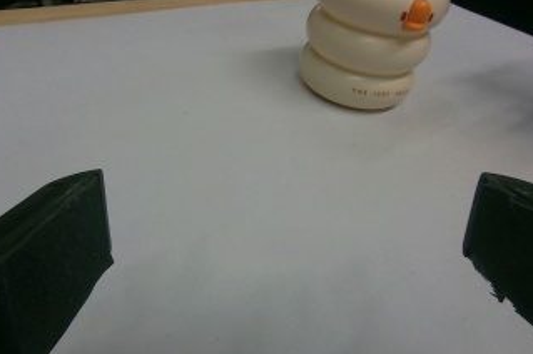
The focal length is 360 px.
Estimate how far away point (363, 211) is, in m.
0.223
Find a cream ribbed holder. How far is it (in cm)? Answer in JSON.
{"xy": [373, 17], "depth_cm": 25.5}
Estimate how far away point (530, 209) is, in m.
0.069
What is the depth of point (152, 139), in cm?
24.7
